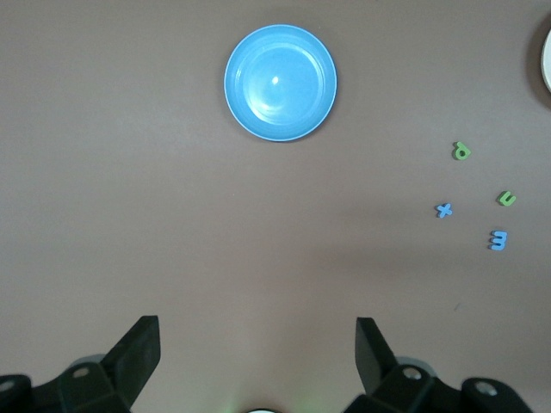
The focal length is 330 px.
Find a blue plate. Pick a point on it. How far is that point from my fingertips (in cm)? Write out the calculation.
Where the fingertips would meet: at (257, 336), depth: about 16.4 cm
Blue plate: at (280, 83), depth: about 60.5 cm
Forward = object depth - fingertip depth = 60.5 - 16.4 = 44.1 cm
Right of the fingertips: about 1.4 cm
Down from the fingertips: about -29.4 cm
Distance = sqrt(forward^2 + right^2 + down^2) = sqrt(44.1^2 + 1.4^2 + (-29.4)^2) = 53.0 cm
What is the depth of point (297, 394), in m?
0.700
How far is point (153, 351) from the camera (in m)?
0.147
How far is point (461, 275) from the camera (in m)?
0.656
